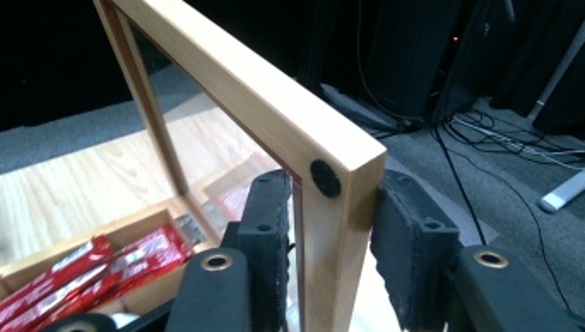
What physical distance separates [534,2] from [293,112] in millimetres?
2022

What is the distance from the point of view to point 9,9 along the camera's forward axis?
3.687 feet

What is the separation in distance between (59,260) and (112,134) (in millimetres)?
1243

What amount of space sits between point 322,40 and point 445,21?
47.8cm

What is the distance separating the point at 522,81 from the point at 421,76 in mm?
751

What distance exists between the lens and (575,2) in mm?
1560

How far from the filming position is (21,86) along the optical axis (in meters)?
1.279

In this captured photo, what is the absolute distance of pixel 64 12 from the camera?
1.218 metres

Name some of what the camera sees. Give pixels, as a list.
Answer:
- lid [279,122]

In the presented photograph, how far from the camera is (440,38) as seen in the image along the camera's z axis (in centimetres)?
141.6

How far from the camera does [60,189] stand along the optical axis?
46.4 cm

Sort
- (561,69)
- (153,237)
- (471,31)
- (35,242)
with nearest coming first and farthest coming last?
(153,237) → (35,242) → (471,31) → (561,69)

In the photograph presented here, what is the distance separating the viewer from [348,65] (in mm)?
1632

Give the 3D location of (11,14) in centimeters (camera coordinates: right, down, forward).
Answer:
(-84.7, -45.6, 113.6)

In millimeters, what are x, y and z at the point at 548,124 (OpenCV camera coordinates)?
(1275, -209, 1822)

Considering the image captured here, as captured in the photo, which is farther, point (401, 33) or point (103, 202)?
point (401, 33)

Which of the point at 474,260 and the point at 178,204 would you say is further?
the point at 178,204

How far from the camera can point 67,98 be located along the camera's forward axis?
1404 millimetres
